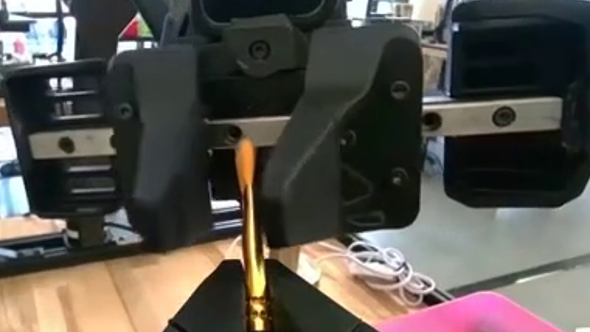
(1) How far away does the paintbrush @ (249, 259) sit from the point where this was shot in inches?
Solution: approx. 3.9 inches
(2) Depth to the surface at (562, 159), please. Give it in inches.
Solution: approx. 6.6 inches
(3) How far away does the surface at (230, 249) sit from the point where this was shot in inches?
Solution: approx. 28.5 inches
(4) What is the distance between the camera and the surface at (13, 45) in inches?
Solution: approx. 71.2 inches
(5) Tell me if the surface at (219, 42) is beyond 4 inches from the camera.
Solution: yes
